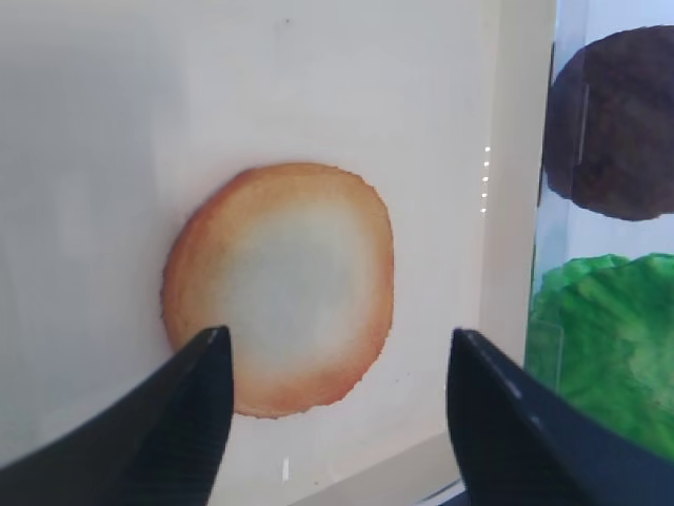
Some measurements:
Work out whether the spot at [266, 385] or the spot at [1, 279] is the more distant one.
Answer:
the spot at [266, 385]
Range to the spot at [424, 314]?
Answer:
0.251 m
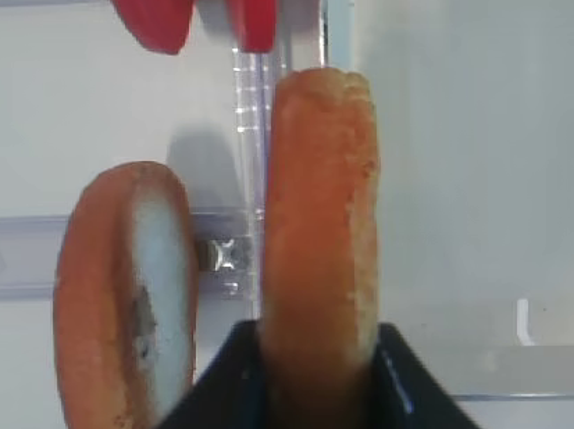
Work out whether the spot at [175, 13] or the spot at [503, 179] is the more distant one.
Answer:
the spot at [503, 179]
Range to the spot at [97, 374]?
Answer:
0.181 m
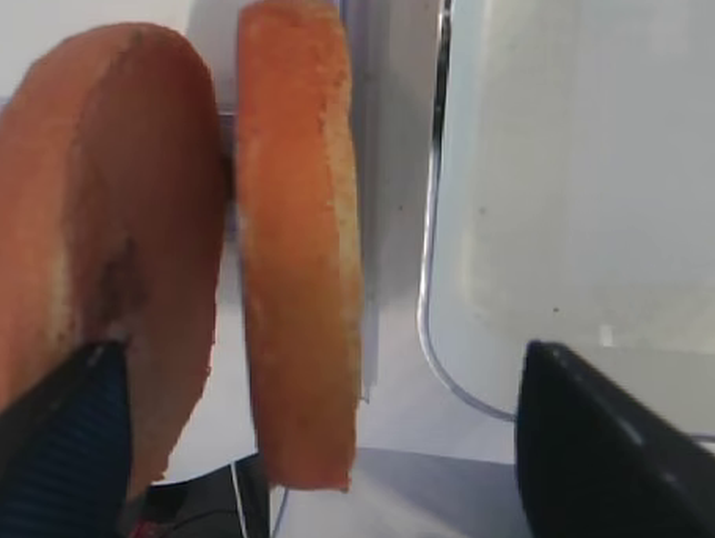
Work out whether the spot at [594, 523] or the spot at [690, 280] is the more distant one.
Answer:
the spot at [690, 280]
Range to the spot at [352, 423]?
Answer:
0.123 m
